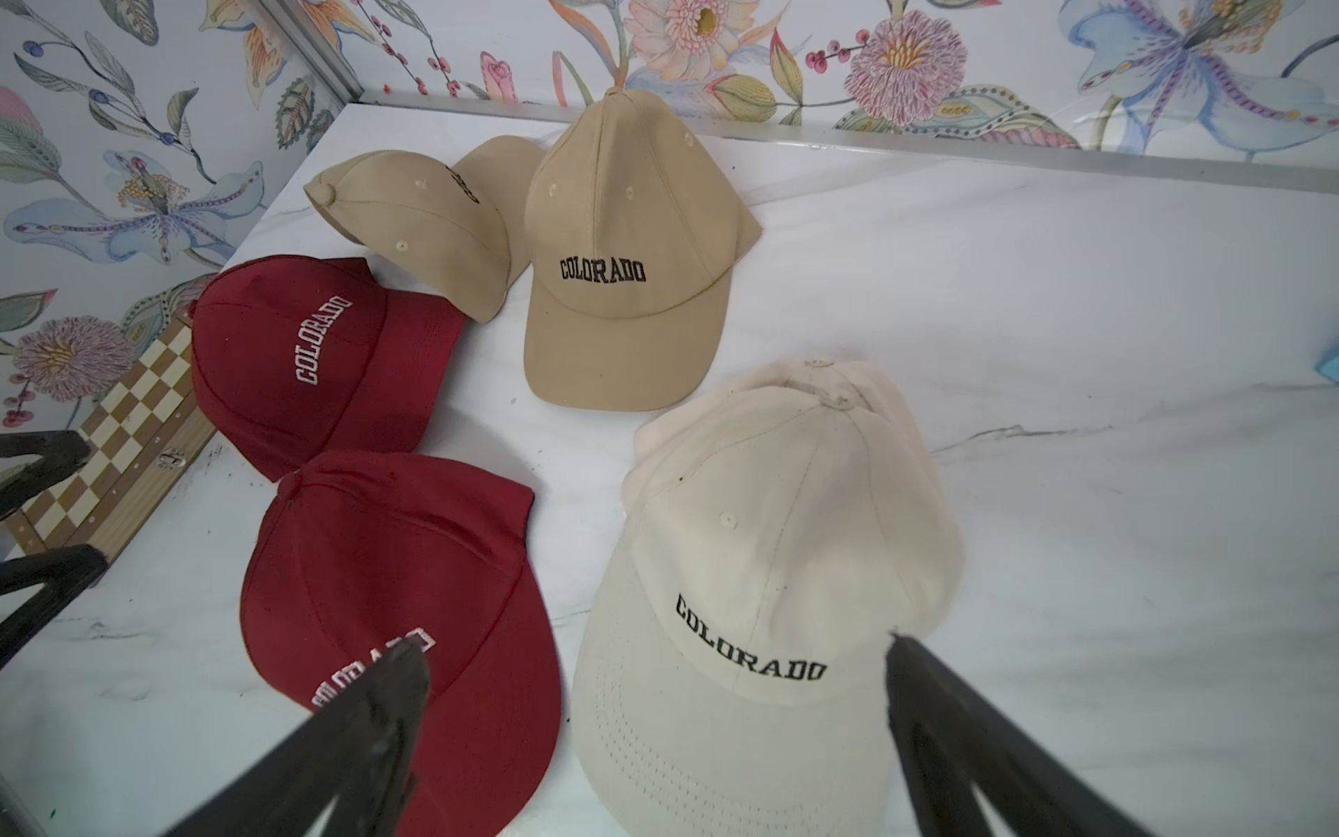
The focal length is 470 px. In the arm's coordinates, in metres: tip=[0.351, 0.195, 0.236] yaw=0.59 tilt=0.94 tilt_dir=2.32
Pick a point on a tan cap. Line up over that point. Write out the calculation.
Tan cap: pixel (639, 222)
Going straight down, the gripper lands at: (721, 658)
Offset right in the image: about -0.045 m
Offset up in the image: about 0.265 m
Image right, in the arm's axes = (cos(yaw), sin(yaw)) = (cos(0.59), sin(0.59)) = (0.831, 0.556)
Image up, in the arm's axes = (-sin(yaw), cos(yaw)) = (-0.556, 0.831)
Move = offset right * image right + offset up * image up = -0.045 * (0.831, 0.556) + 0.265 * (-0.556, 0.831) = (-0.185, 0.195) m
Target = tip + move = (0.351, 0.195) + (-0.185, 0.195) = (0.166, 0.390) m
Length of the move = sqrt((-0.185)^2 + 0.195^2) = 0.269 m
Lined up already (within 0.02 m)? 0.269 >= 0.02, so no
